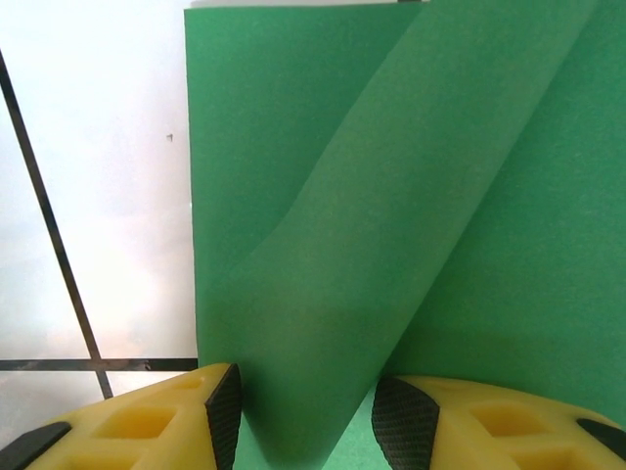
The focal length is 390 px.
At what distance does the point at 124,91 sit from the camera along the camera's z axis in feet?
0.257

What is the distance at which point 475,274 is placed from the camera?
66mm

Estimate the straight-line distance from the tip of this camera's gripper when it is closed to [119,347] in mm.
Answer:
52

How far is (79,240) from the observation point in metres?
0.092

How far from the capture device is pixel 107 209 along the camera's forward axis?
0.087 m

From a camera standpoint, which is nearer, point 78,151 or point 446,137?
point 446,137

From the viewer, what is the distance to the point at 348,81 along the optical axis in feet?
0.209

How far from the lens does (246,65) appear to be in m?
0.068

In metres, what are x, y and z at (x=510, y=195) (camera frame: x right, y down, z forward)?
(0.031, -0.007, 0.061)

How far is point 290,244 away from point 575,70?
0.052 metres

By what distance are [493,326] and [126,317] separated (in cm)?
8.2

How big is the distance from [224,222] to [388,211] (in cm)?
3.4

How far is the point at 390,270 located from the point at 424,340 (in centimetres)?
1.6

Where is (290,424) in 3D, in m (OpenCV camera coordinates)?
(-0.005, 0.042, 0.087)

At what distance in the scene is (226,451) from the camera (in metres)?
0.086

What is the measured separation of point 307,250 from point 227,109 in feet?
0.099

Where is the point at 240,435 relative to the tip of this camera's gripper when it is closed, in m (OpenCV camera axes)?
(-0.020, 0.014, 0.002)

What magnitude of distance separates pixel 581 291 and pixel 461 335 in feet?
0.068

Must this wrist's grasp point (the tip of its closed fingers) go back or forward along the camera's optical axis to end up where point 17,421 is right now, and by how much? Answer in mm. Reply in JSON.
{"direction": "forward", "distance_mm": 26}

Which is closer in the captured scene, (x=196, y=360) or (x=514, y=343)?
(x=514, y=343)

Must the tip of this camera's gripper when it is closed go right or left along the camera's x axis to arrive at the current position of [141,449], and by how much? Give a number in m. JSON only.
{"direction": "left", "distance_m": 0.028}

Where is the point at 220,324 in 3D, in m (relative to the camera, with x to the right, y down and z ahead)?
(-0.020, 0.019, 0.086)

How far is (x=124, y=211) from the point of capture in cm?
8.6

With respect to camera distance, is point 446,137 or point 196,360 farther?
point 196,360

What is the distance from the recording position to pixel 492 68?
0.056 metres
